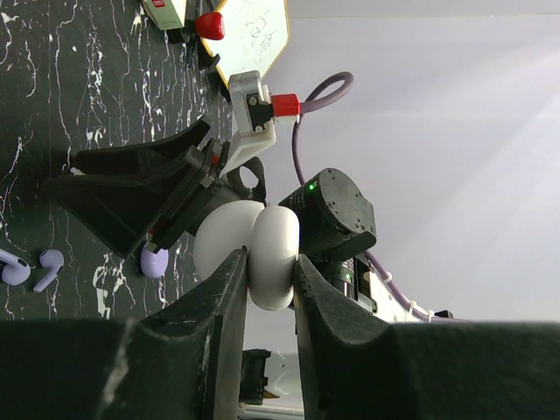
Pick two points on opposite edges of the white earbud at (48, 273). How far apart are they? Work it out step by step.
Physical size ~ 2.9 cm
Edges: (46, 287), (53, 249)
Apparent size = sqrt((53 - 46)**2 + (287 - 249)**2) = 39 px
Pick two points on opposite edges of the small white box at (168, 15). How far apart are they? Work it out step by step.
Physical size ~ 4.5 cm
Edges: (148, 15), (185, 15)
Apparent size = 185 - 148 = 37 px
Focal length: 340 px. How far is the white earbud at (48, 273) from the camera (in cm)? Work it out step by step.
Depth = focal length * physical size / apparent size = 340 * 2.9 / 39 = 25.3 cm
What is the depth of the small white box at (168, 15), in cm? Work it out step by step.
Depth = focal length * physical size / apparent size = 340 * 4.5 / 37 = 41.4 cm
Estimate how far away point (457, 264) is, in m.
0.822
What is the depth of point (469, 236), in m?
0.816
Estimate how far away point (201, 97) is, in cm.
62.3
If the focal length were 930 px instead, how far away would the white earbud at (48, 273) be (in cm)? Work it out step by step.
Depth = focal length * physical size / apparent size = 930 * 2.9 / 39 = 69.2 cm
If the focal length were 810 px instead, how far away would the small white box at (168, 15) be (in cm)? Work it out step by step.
Depth = focal length * physical size / apparent size = 810 * 4.5 / 37 = 98.5 cm
